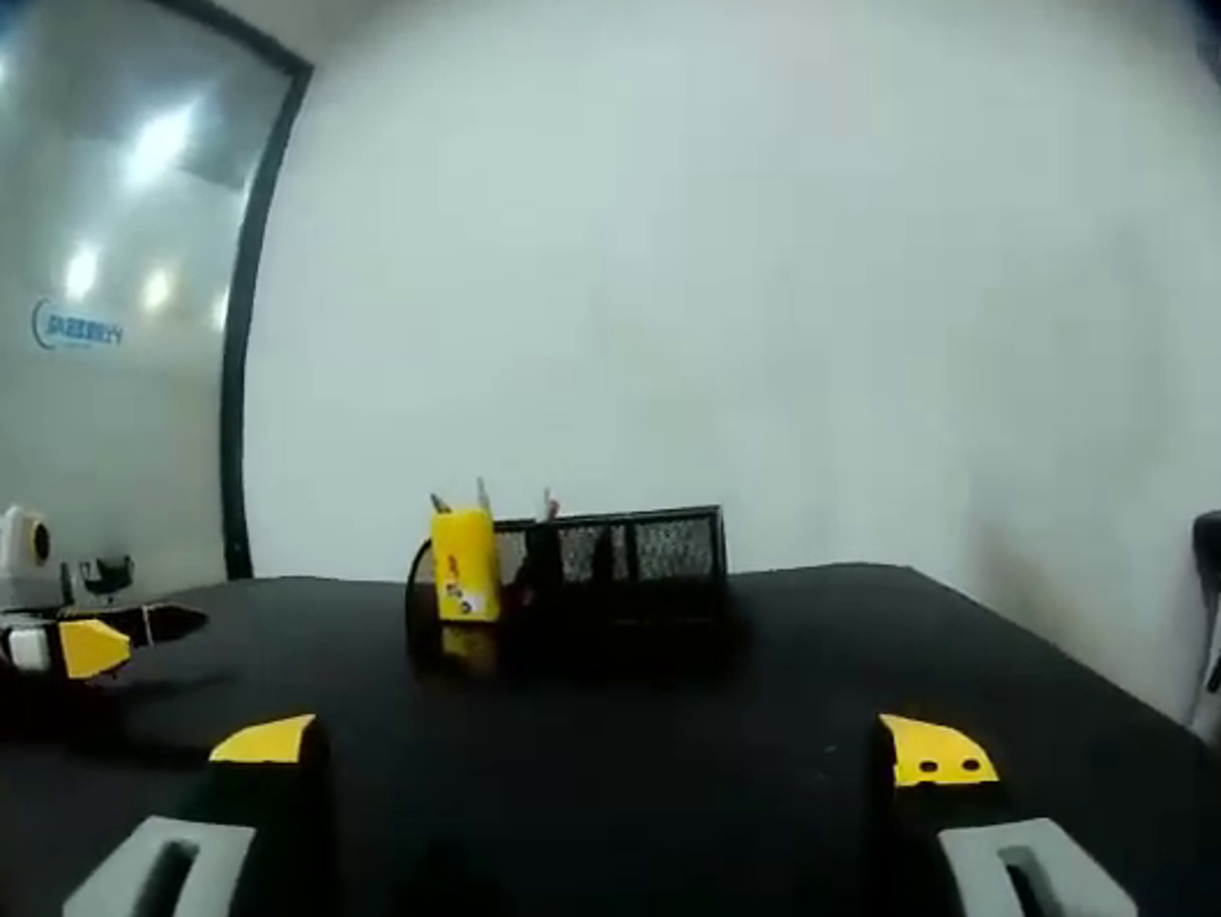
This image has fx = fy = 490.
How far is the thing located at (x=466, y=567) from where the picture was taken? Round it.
13 inches

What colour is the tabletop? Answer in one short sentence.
The tabletop is black.

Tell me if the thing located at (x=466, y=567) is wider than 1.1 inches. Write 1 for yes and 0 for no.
1

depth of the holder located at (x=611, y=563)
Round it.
15 inches

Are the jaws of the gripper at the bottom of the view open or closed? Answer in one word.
Open

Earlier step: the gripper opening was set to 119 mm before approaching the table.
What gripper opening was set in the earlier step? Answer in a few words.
119 mm

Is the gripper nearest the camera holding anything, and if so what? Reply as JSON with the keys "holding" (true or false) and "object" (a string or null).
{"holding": false, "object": null}

